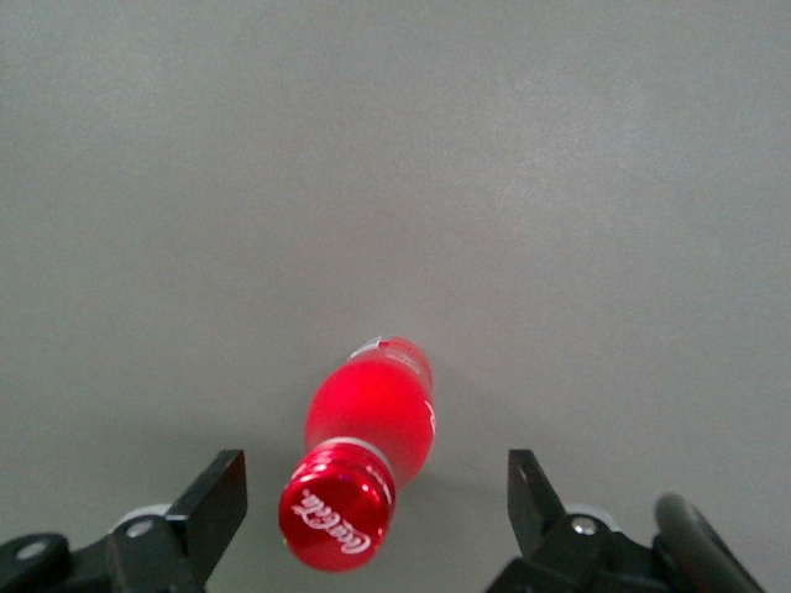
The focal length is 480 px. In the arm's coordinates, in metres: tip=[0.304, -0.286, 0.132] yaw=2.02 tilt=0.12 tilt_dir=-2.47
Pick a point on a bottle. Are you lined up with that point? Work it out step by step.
Bottle: pixel (328, 488)
Where the gripper would land: (371, 460)
Error right in the image ~ -0.004 m
Error up in the image ~ 0.012 m (measured parallel to the ground, though from here the point appears below the landing spot)
Image right, in the arm's axes = (cos(yaw), sin(yaw)) = (cos(2.02), sin(2.02)) = (-0.434, 0.901)
Image up, in the arm's axes = (-sin(yaw), cos(yaw)) = (-0.901, -0.434)
Move = error right * image right + error up * image up = -0.004 * (-0.434, 0.901) + 0.012 * (-0.901, -0.434) = (-0.009, -0.009) m
Target = tip + move = (0.304, -0.286) + (-0.009, -0.009) = (0.295, -0.295) m
Length of the move = sqrt((-0.009)**2 + (-0.009)**2) = 0.013 m
Lined up (within 0.02 m)? 0.013 < 0.02, so yes
